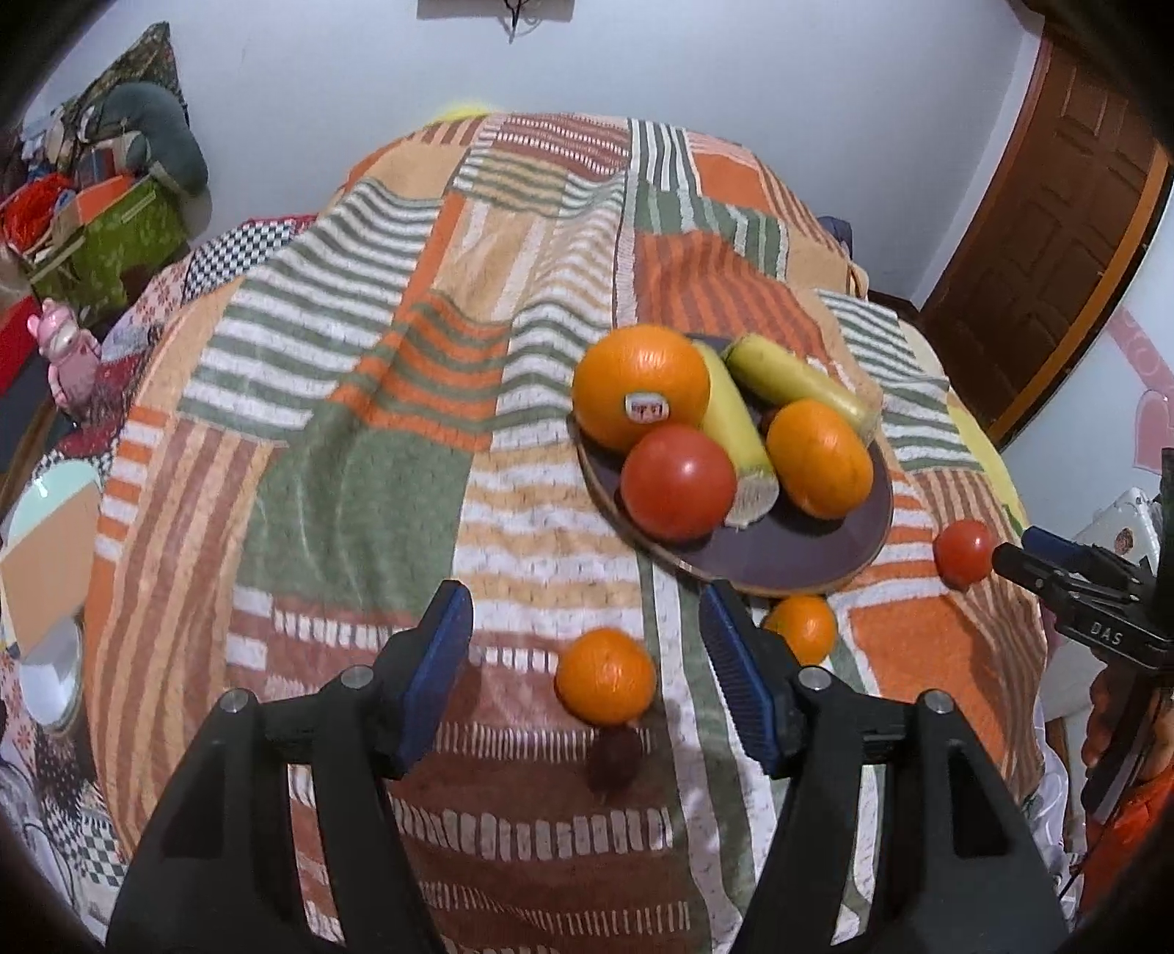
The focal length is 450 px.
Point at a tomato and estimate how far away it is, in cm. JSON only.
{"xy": [679, 481], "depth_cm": 17.2}
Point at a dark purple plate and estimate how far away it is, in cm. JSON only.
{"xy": [784, 555], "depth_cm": 20.8}
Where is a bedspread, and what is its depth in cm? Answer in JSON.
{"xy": [344, 432], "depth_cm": 20.1}
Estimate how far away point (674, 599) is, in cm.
18.9
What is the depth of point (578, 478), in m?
0.216
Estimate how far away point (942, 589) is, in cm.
21.4
